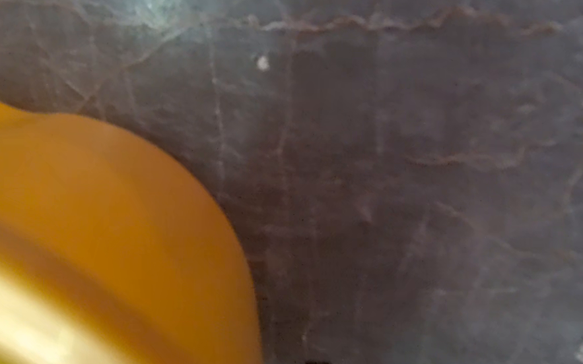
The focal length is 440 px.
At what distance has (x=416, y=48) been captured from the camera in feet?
0.294

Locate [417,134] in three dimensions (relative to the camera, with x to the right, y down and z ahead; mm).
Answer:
(25, -9, 95)

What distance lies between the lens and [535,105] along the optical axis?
0.095 m

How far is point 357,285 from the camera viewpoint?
0.348 feet

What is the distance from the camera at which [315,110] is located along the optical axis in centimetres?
9.3

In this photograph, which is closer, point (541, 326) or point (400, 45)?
point (400, 45)

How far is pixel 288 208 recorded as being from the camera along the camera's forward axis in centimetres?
9.9

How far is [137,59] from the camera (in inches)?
3.43

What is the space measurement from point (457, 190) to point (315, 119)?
1.30 inches

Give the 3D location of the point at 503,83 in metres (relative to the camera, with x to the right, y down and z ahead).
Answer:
(0.041, -0.019, 0.093)

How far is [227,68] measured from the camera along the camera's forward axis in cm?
8.9

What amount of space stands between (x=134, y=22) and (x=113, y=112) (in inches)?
0.73

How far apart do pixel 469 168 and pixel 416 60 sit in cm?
2.4

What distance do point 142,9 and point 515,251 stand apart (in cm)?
9.2

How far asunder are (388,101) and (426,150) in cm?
1.3

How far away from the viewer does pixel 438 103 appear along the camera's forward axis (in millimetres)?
93

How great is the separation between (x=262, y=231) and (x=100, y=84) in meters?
0.046

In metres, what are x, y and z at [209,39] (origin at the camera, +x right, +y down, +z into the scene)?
(-0.017, -0.027, 0.087)

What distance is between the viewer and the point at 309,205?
99mm

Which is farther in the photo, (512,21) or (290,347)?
(290,347)
